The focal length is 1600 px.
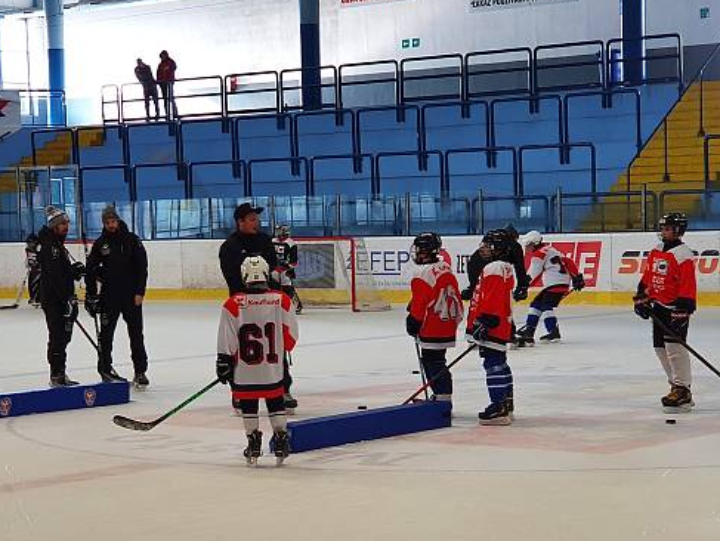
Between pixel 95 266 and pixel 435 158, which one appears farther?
pixel 435 158

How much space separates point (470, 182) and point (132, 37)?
54.2ft

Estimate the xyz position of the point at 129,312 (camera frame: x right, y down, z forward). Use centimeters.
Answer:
(-196, 36, 1352)

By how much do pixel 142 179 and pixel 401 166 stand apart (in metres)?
5.65

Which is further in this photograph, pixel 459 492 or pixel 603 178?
pixel 603 178

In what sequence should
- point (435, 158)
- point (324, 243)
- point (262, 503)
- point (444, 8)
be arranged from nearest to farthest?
point (262, 503) → point (324, 243) → point (435, 158) → point (444, 8)

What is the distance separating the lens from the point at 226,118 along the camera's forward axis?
1295 inches

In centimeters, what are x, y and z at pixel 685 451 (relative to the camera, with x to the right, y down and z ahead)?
(190, 106, 942)

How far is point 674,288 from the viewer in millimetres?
11281

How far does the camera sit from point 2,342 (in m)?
18.9

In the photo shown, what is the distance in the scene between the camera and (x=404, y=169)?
30.1 metres

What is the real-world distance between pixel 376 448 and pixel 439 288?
1403 mm

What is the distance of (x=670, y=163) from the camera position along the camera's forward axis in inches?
1100

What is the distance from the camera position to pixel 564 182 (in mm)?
26513

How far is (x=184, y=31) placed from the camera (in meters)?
40.3

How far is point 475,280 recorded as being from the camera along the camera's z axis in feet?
42.6

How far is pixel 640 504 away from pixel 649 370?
21.5 ft

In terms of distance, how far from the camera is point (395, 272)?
81.7 ft

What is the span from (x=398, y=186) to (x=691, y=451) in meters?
19.7

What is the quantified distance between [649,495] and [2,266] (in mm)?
22419

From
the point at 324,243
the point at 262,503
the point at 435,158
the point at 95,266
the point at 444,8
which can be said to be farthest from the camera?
the point at 444,8

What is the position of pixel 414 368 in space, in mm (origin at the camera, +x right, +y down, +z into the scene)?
(505, 909, 14799)
